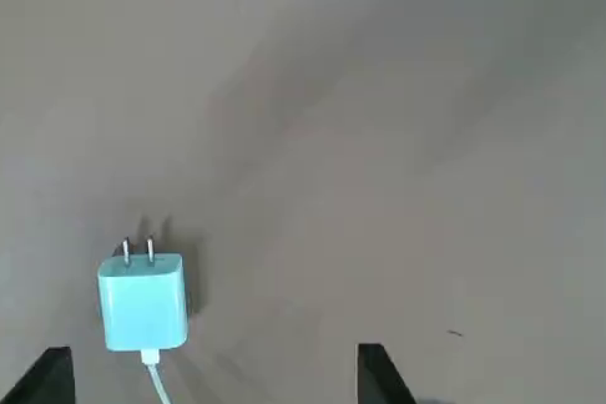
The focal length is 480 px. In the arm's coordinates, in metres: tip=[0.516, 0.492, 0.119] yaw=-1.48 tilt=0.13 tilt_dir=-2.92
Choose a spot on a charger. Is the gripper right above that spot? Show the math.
Charger: at (142, 289)
Going straight down, the gripper lands at: (227, 227)
Offset right in the image ≈ -0.043 m
Offset up in the image ≈ -0.023 m
Image right, in the arm's axes = (cos(yaw), sin(yaw)) = (cos(-1.48), sin(-1.48)) = (0.091, -0.996)
Image up, in the arm's axes = (-sin(yaw), cos(yaw)) = (0.996, 0.091)
Move = offset right × image right + offset up × image up = -0.043 × (0.091, -0.996) + (-0.023) × (0.996, 0.091) = (-0.027, 0.041) m
Goal = tip + move = (0.516, 0.492) + (-0.027, 0.041) = (0.489, 0.533) m
Length of the move = √((-0.027)² + 0.041²) = 0.049 m
Lined up (within 0.02 m)? 0.049 ≥ 0.02, so no
